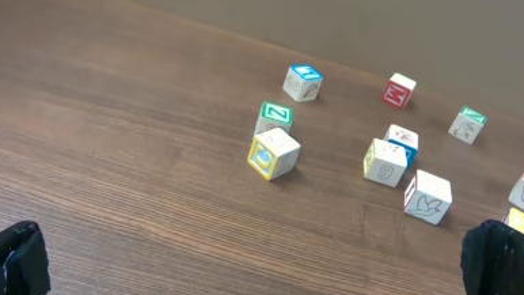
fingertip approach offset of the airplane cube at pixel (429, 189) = 22.8 cm
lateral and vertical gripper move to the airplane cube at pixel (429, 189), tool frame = right 14.2 cm, down 17.0 cm
